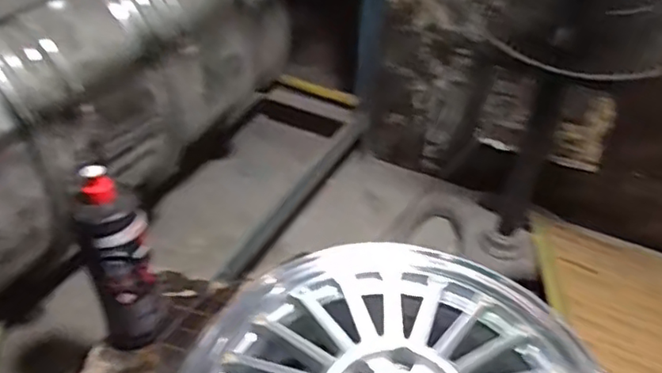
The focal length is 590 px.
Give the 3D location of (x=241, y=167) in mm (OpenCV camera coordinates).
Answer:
(-209, -44, 1381)

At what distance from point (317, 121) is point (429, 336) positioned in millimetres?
941

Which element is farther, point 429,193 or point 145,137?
point 429,193

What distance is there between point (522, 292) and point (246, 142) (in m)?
0.841

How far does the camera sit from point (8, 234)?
0.746 m

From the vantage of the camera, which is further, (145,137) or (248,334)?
(145,137)

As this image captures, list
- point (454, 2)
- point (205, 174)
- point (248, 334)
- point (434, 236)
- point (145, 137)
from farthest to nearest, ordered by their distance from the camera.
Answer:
point (205, 174), point (434, 236), point (454, 2), point (145, 137), point (248, 334)

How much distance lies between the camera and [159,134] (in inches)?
39.09

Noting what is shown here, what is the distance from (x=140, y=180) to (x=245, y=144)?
15.94 inches

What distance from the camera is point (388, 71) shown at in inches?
49.49

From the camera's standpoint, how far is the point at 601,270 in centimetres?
106.8

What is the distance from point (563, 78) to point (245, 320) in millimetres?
633

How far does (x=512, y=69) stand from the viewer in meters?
1.099

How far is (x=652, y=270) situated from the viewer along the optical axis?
1.131m

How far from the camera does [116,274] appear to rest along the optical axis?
70.5cm

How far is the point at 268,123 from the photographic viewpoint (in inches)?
54.95

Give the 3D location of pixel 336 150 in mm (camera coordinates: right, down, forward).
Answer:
(11, -80, 1309)

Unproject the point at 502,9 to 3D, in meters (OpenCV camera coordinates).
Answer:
(0.311, -0.321, 1.081)

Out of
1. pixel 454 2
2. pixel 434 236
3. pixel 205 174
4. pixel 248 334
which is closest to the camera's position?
pixel 248 334

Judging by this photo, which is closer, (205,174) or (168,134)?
(168,134)

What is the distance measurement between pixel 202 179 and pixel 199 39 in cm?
42.8

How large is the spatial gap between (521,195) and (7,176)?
81.3cm

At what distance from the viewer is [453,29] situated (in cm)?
115.0
